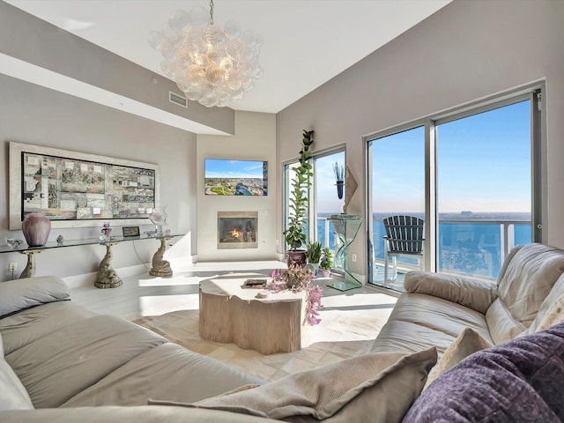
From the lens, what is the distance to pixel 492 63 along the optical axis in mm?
2609

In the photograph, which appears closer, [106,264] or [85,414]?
[85,414]

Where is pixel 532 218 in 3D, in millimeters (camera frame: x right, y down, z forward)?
(2195, 66, 2447)

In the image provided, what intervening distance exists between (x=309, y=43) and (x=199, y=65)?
1801mm

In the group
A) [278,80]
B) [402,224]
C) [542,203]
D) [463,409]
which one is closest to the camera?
[463,409]

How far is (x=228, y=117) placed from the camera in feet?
19.3

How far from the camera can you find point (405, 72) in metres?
3.45

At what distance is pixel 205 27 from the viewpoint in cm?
235

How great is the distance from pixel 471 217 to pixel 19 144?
5296 millimetres

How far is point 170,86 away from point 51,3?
1.87 metres

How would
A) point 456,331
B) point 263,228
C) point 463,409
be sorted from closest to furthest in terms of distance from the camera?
point 463,409, point 456,331, point 263,228

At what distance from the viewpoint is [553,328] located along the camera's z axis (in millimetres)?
513

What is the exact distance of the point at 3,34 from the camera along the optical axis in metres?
2.84

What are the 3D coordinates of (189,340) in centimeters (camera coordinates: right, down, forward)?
(-78, 109, 236)

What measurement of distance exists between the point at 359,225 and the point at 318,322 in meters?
1.77

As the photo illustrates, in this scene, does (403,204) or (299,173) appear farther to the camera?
(299,173)

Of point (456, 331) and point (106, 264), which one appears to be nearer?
point (456, 331)

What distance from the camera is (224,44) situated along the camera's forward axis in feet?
7.89

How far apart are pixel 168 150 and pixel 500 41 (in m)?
5.04

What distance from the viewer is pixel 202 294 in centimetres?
244

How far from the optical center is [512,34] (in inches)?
96.8

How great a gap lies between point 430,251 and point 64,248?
4.79 metres

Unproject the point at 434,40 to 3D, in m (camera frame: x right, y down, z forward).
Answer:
(1.70, -1.90, 3.12)
